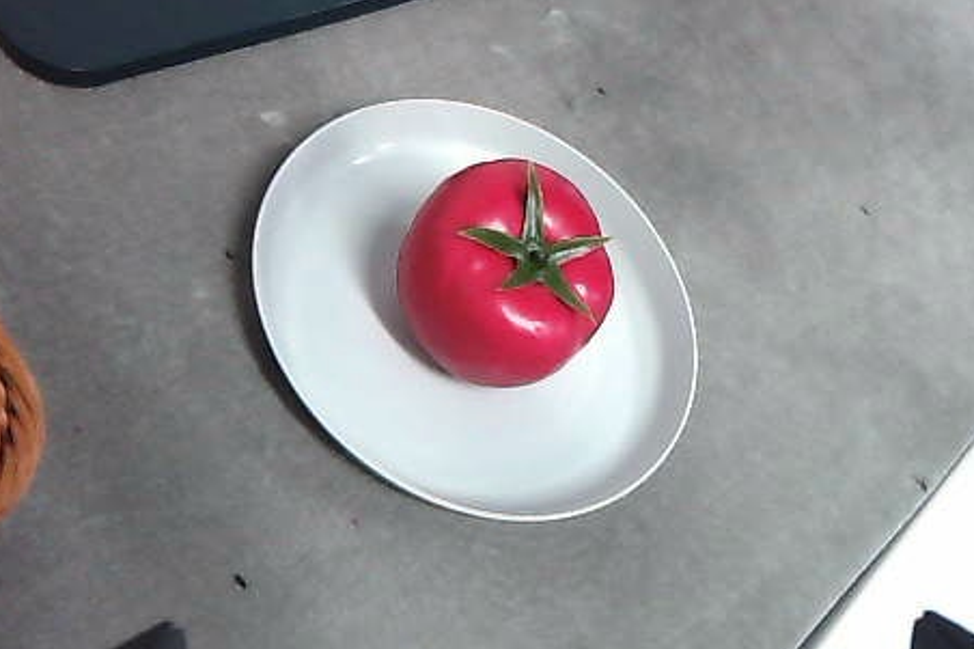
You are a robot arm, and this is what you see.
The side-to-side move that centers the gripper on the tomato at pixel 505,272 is 18mm to the left.
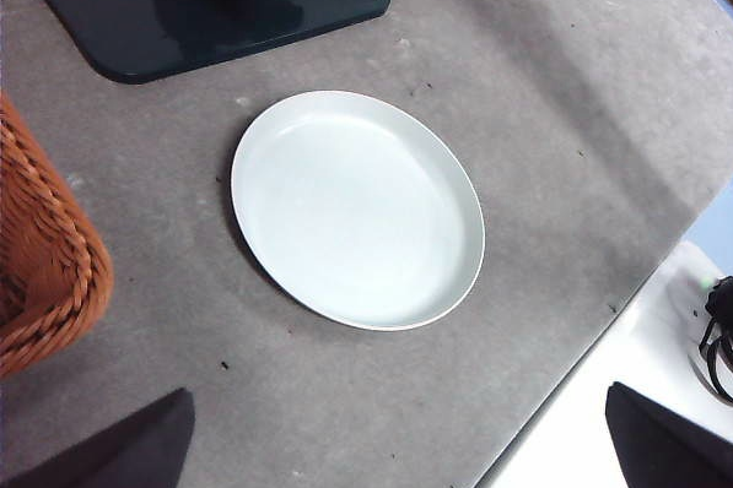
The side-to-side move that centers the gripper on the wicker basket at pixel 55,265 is 158mm to the left.
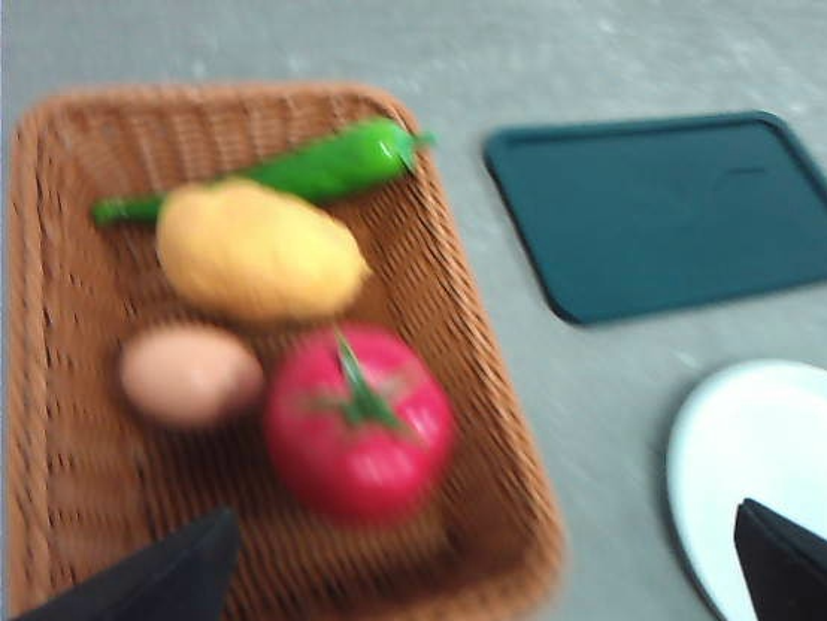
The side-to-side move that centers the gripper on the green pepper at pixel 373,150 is 60mm to the left.
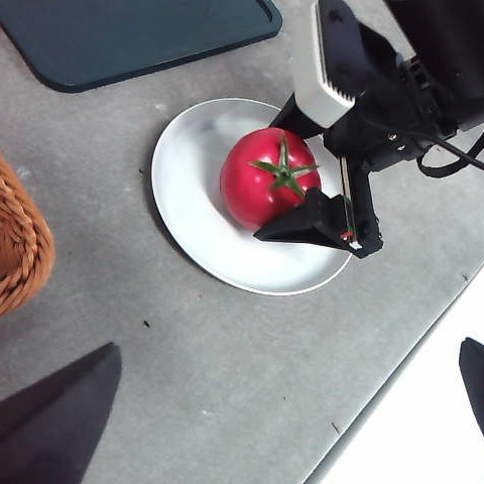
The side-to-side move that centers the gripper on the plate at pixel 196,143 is 83mm to the left.
